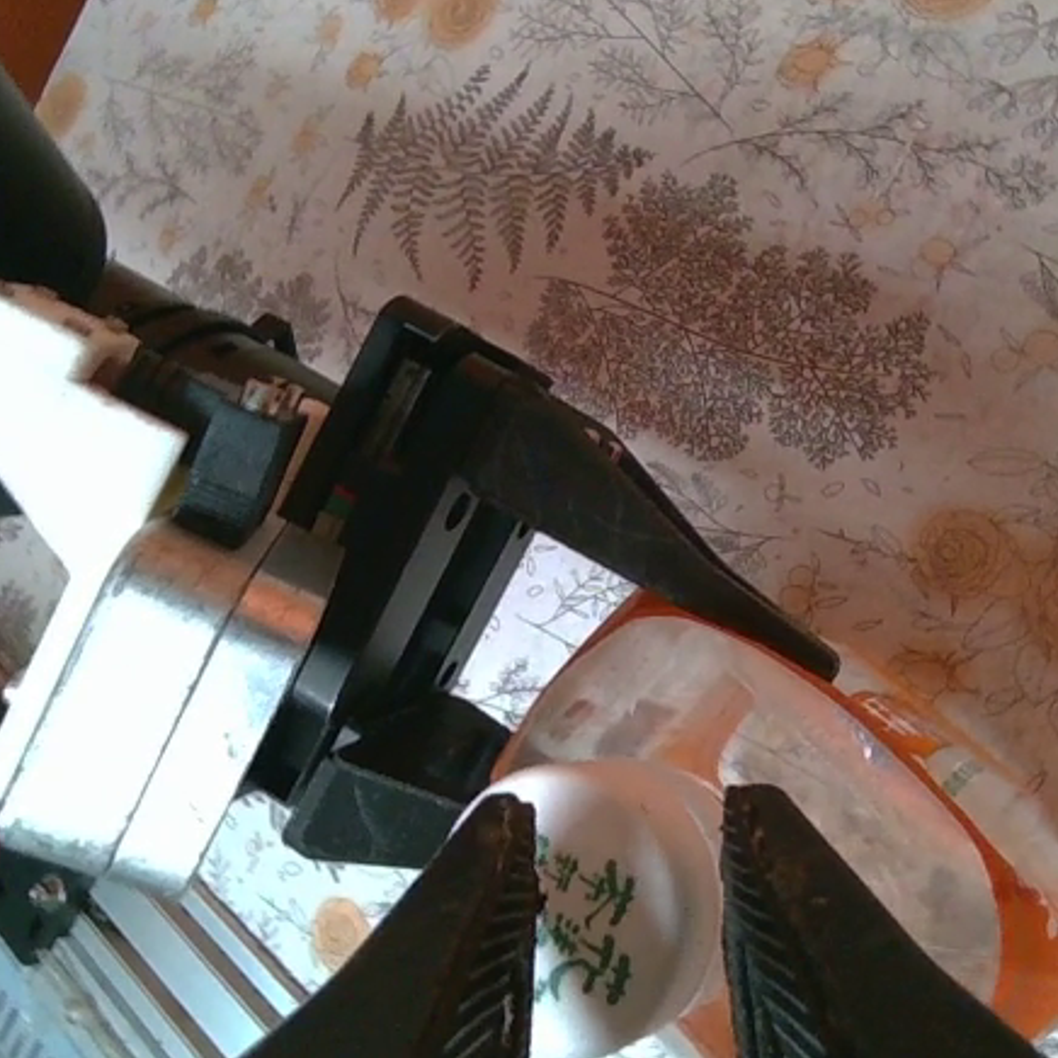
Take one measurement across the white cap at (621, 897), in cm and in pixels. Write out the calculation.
True size ~ 2.7 cm
Endpoints: (598, 762), (645, 1037)
Apparent size = sqrt((645 - 598)**2 + (1037 - 762)**2) = 279 px
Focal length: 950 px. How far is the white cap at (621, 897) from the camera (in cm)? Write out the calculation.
Depth = focal length * true size / apparent size = 950 * 2.7 / 279 = 9.2 cm
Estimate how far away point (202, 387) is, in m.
0.11
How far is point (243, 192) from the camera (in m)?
0.47
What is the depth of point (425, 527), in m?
0.16
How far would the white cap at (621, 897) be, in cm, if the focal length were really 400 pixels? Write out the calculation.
Depth = focal length * true size / apparent size = 400 * 2.7 / 279 = 3.9 cm
